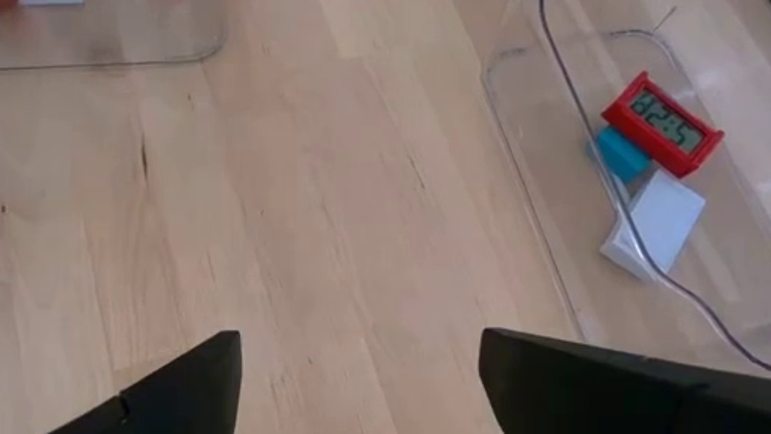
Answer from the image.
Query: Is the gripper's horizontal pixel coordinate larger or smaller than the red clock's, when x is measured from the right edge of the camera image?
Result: larger
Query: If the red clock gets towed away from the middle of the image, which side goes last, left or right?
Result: left
